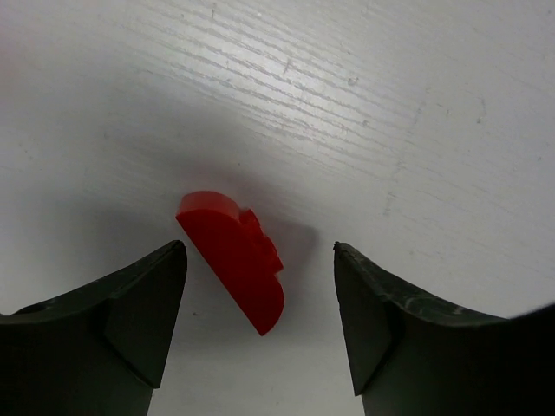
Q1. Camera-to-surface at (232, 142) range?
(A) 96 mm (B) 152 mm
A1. B

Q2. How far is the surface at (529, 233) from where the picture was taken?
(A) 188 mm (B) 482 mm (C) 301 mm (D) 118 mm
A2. A

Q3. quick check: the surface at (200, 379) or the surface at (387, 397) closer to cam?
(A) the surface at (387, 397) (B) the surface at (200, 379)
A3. A

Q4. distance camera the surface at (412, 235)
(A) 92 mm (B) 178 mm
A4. B

